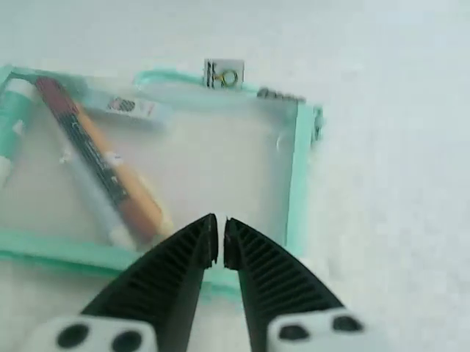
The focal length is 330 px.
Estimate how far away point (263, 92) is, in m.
0.26
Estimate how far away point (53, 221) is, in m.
0.19
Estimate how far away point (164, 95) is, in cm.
25.4
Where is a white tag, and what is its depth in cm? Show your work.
Location: (222, 73)
Opposite edges: (204, 74), (243, 74)
Span in pixels = 243 - 204 = 39 px
Real span ≈ 3.1 cm
Distance = focal length * real span / span in pixels = 330 * 3.1 / 39 = 26.2 cm
